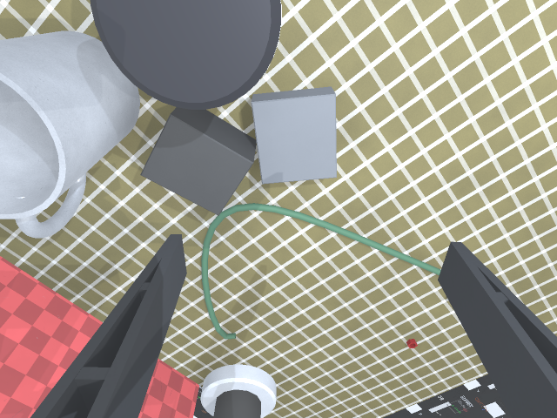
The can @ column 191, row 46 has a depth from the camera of 14.1 cm.
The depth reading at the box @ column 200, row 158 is 23.4 cm.
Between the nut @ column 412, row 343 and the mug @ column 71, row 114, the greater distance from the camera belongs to the nut.
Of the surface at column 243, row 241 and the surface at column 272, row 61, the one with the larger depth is the surface at column 243, row 241.
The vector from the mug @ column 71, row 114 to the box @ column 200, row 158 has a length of 7.9 cm.
